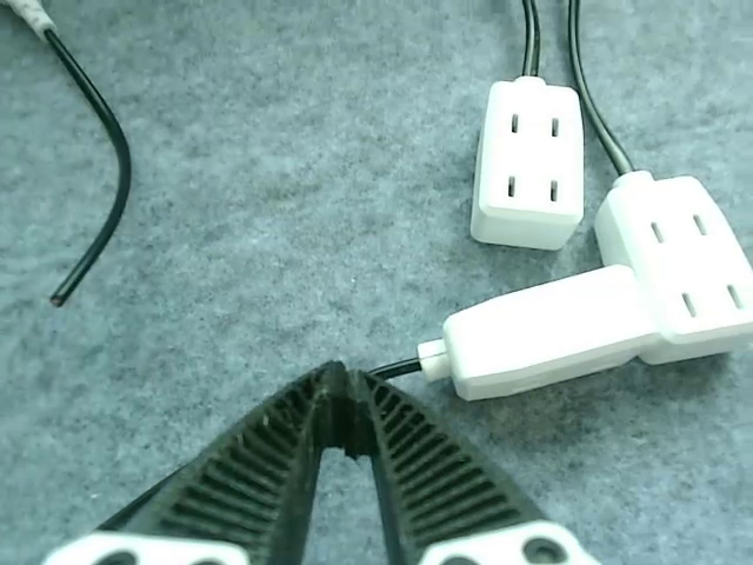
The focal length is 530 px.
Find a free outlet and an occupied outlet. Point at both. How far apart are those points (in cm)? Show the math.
Free outlet: pixel (527, 159), depth ≈ 15.4 cm
Occupied outlet: pixel (688, 265), depth ≈ 13.7 cm
Difference across the image ≈ 4.9 cm
Depth difference = 15.4 − 13.7 = 1.7 cm
Straight-line distance = √(difference across the image² + depth difference²) = √(4.9² + 1.7²) = 5.2 cm
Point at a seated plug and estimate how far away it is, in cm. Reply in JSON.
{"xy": [547, 330], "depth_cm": 12.9}
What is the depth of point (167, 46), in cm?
20.3
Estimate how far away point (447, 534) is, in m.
0.079
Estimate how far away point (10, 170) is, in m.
0.185
